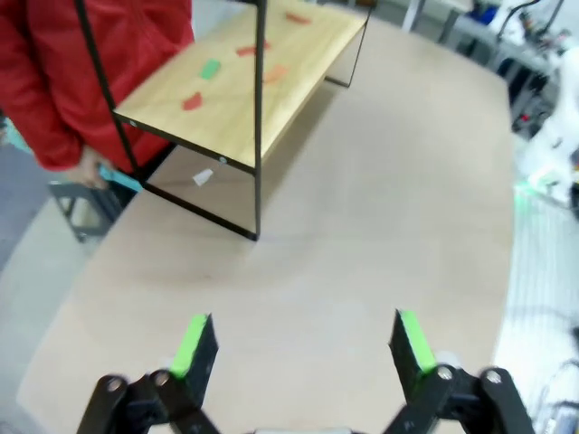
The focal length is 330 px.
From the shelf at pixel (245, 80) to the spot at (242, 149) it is 115 millimetres.
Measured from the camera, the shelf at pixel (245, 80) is 378 millimetres away.
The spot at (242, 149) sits 324 millimetres from the camera.
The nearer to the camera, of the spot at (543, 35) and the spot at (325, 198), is the spot at (325, 198).
